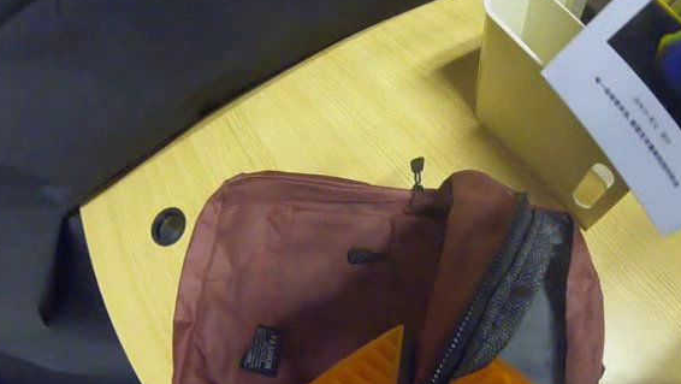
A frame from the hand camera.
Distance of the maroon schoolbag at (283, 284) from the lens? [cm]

about 32.7 cm

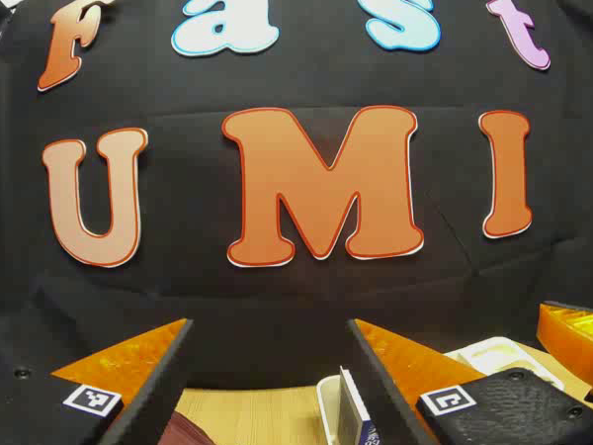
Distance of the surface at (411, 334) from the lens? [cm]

about 65.8 cm

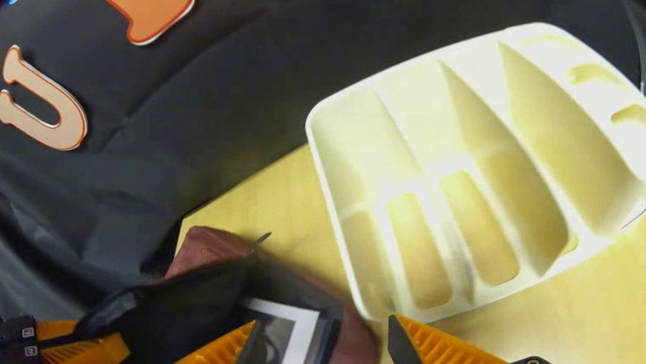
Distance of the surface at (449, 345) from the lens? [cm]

about 8.9 cm

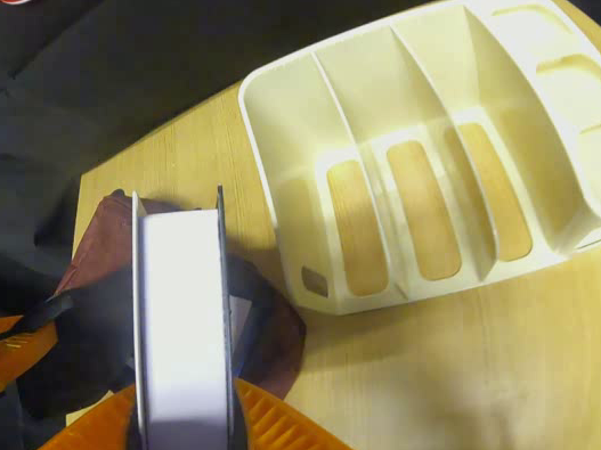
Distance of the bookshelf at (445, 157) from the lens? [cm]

about 39.8 cm

